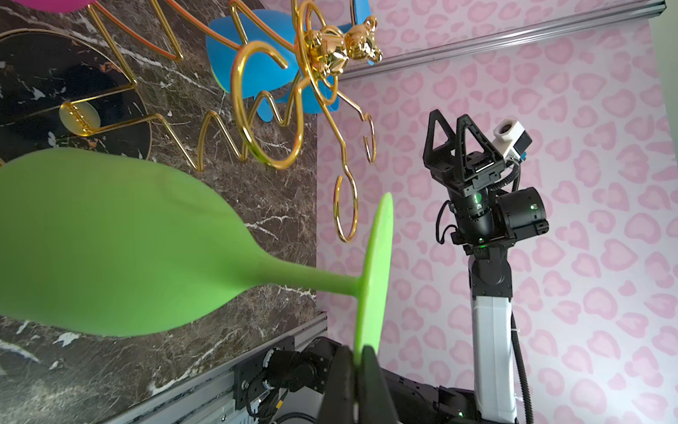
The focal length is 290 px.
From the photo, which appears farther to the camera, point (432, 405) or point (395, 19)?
point (395, 19)

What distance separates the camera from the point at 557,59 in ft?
2.541

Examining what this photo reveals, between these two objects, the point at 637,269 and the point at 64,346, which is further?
the point at 637,269

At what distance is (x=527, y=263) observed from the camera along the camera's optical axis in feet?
2.510

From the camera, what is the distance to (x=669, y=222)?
0.669 metres

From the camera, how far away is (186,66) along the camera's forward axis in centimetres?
46.2

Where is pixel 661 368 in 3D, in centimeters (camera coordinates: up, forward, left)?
(-33.0, 64.8, -73.8)

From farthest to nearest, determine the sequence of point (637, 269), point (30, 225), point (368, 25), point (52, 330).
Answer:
point (637, 269) → point (52, 330) → point (368, 25) → point (30, 225)

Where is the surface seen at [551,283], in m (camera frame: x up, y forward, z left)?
(-0.171, 0.743, -0.554)

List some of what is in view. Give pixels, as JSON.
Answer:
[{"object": "lime green wine glass", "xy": [96, 241]}]

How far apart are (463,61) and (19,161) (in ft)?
3.257

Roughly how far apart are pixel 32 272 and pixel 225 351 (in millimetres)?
449

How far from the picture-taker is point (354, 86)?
985 millimetres

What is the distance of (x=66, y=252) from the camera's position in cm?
12.2

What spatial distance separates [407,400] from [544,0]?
0.921 metres

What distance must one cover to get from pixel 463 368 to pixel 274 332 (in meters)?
0.511

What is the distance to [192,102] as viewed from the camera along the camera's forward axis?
47.2 cm

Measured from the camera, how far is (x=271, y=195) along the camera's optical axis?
2.194ft
